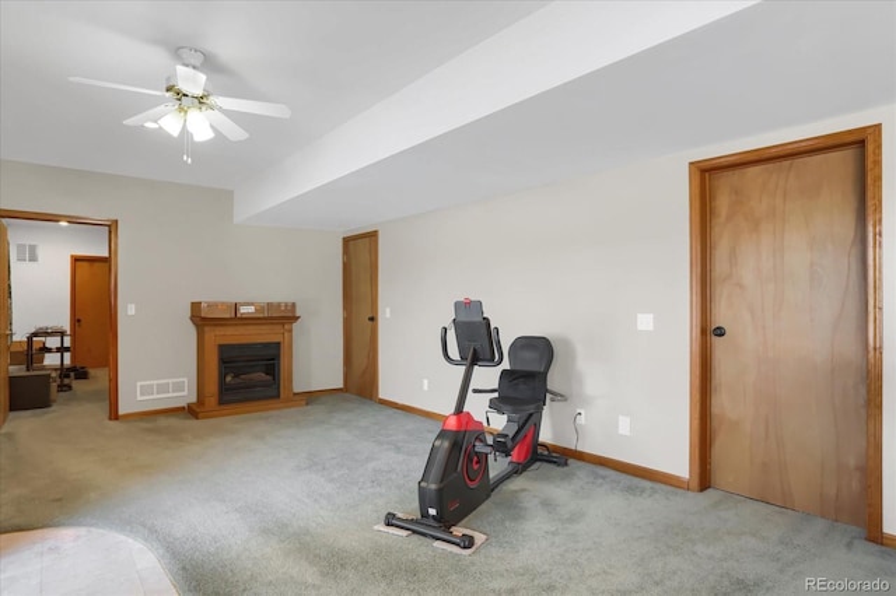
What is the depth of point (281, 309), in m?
5.76
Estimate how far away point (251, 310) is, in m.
5.54
